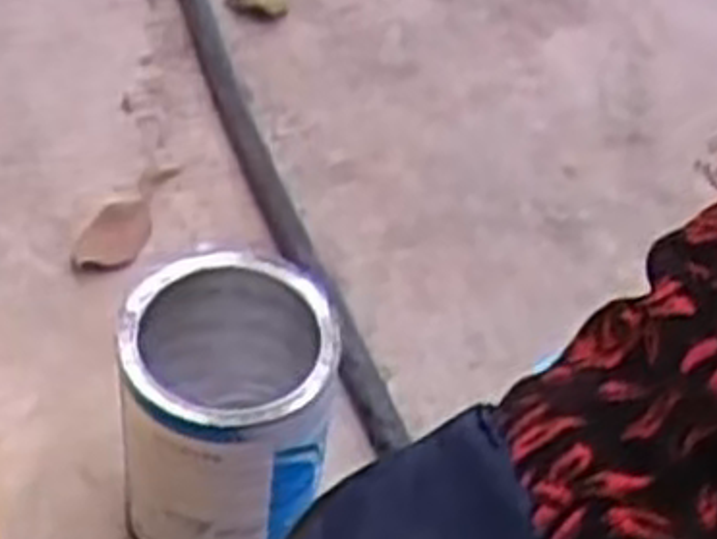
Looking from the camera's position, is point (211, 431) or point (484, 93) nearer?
point (211, 431)

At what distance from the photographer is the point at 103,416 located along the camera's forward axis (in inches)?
38.57

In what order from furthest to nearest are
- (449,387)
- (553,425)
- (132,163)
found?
1. (132,163)
2. (449,387)
3. (553,425)

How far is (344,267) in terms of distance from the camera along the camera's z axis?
3.599 ft

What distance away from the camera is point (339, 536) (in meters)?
0.333

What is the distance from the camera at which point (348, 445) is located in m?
0.978

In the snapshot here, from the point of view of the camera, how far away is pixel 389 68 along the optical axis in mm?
1288

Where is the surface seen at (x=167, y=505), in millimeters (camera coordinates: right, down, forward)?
(-115, 142, 830)

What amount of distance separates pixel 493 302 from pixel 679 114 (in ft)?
0.941

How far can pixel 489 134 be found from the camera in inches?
47.94

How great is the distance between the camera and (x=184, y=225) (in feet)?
3.669

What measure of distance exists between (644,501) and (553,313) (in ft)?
2.495

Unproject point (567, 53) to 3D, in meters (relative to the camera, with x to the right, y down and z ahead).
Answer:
(0.194, -0.201, 1.322)

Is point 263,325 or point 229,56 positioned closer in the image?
point 263,325

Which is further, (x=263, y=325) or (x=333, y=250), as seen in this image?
(x=333, y=250)

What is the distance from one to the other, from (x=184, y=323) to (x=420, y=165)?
375mm

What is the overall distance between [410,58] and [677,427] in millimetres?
1002

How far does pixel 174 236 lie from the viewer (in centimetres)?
111.3

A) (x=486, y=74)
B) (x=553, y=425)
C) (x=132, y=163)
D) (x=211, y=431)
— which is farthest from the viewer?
(x=486, y=74)

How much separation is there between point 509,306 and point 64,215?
14.09 inches

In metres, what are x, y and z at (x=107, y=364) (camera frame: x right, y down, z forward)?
(-0.183, 0.069, 1.012)

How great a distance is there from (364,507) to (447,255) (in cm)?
79.1

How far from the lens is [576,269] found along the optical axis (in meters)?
1.112
